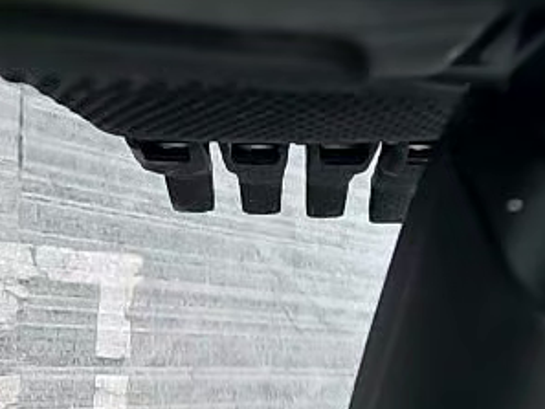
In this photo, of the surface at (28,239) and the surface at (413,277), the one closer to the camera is the surface at (413,277).
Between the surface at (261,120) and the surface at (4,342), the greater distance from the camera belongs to the surface at (4,342).
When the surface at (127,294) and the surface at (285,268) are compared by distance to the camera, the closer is the surface at (127,294).
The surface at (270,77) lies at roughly 0.055 meters from the camera.
